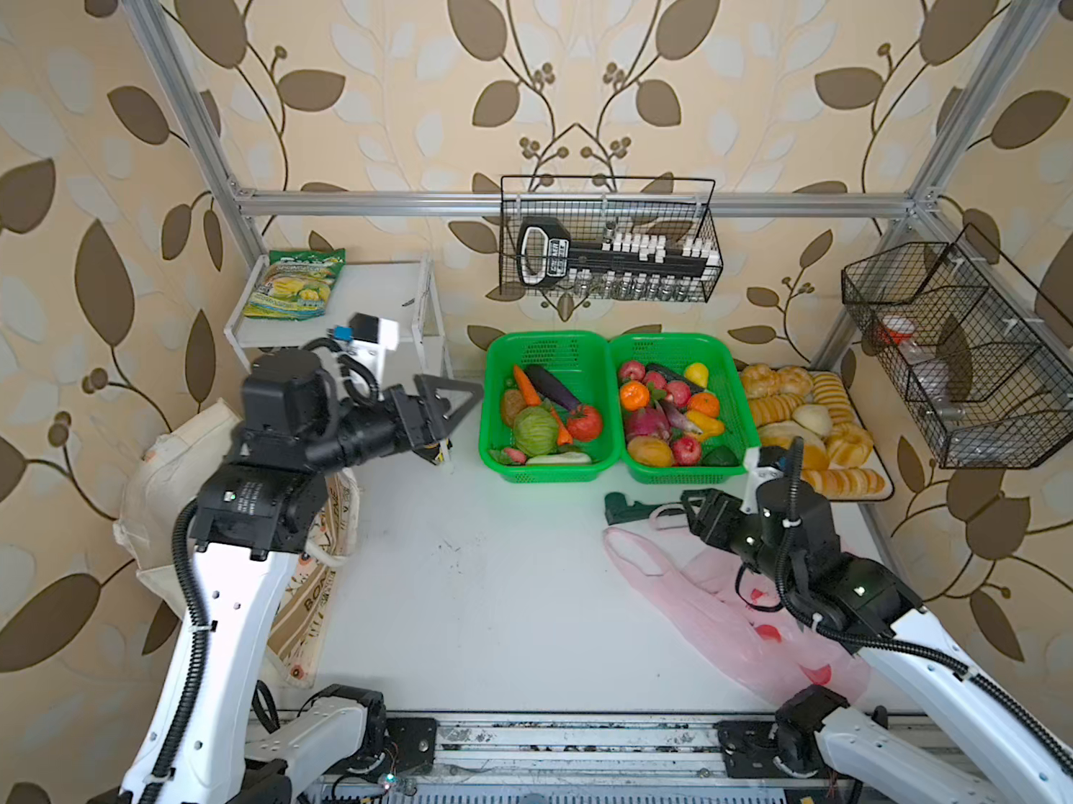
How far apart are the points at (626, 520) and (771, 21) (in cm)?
79.9
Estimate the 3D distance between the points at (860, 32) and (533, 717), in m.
1.099
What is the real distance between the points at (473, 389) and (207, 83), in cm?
69.9
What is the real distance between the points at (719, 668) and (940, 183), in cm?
87.7
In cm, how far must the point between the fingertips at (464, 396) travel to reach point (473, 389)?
4.5
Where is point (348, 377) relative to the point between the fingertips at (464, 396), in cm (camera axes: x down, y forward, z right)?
-1.5, -7.2, -10.7
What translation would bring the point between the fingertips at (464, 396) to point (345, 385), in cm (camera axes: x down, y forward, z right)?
-0.7, -7.3, -10.9
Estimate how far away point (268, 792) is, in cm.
41.8
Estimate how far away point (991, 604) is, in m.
0.795
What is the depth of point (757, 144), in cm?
86.5
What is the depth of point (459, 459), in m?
1.052
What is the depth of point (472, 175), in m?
0.909
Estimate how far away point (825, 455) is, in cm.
104.6
